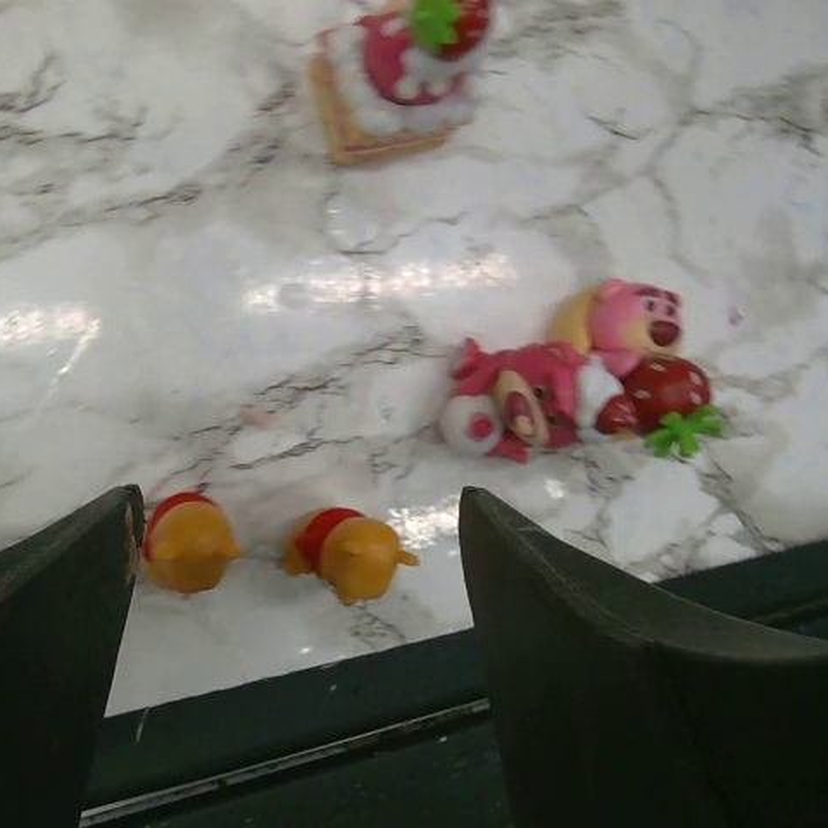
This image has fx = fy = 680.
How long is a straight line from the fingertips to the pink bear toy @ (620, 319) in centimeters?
15.8 cm
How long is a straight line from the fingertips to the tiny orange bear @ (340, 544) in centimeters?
6.0 cm
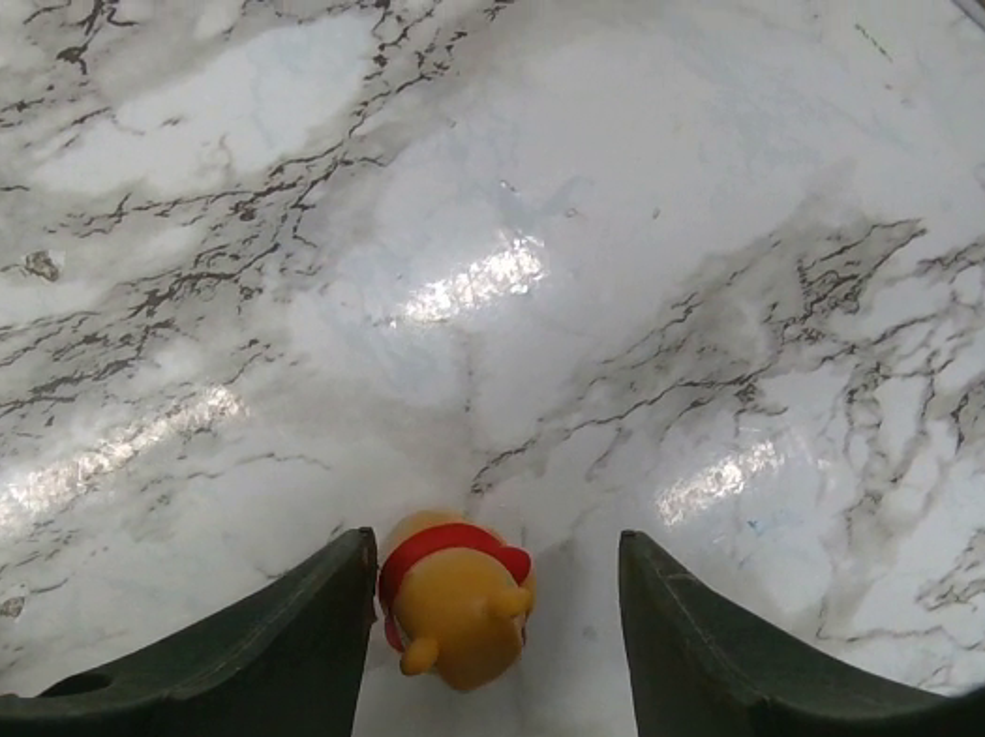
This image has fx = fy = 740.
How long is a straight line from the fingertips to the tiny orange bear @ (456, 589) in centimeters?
2.8 cm
